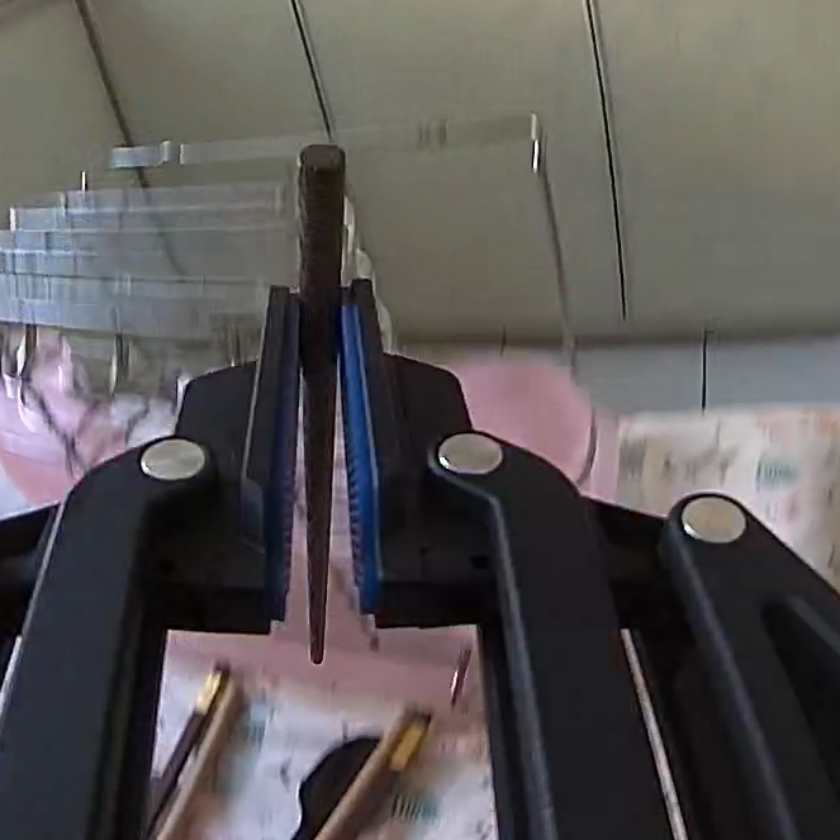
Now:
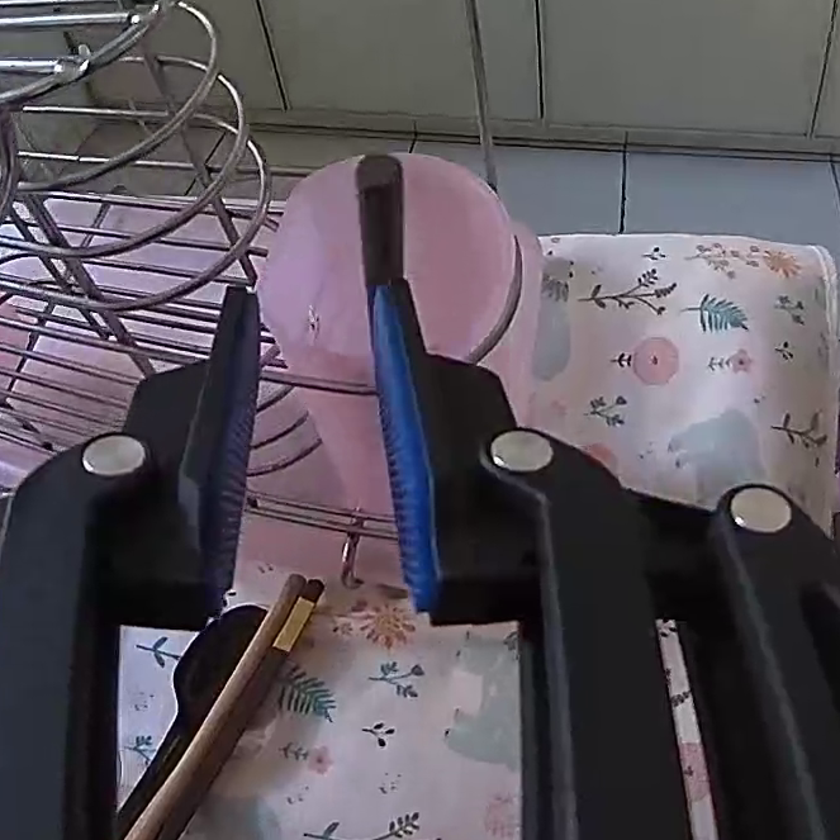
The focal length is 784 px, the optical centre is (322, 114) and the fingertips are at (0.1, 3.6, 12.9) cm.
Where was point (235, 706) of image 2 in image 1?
[352, 814]
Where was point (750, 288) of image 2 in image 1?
[802, 446]
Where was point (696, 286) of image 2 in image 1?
[753, 450]
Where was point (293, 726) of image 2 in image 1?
[403, 829]
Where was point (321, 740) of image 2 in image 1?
out of view
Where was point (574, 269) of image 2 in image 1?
[648, 445]
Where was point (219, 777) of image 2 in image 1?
out of view
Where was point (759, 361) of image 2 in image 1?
[807, 509]
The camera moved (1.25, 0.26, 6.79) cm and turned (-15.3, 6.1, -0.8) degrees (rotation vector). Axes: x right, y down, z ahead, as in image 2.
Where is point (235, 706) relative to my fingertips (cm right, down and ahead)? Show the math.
Same point in image 1: (352, 814)
Lens distortion: too large to triangulate
Depth ≈ 21.8 cm
Right of the camera ≈ -3.1 cm
Down from the camera ≈ 21.0 cm
Offset = (right, down, depth) - fingertips = (-3.1, 21.0, 21.8) - (0.1, 3.6, 12.9) = (-3.2, 17.4, 8.9) cm
Is that point where the fingertips would close? no
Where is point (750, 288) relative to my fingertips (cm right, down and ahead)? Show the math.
Same point in image 1: (802, 446)
Lens distortion: too large to triangulate
Depth ≈ 30.7 cm
Right of the camera ≈ 19.2 cm
Down from the camera ≈ 7.8 cm
Offset = (right, down, depth) - fingertips = (19.2, 7.8, 30.7) - (0.1, 3.6, 12.9) = (19.1, 4.2, 17.8) cm
Is that point where the fingertips would close? no
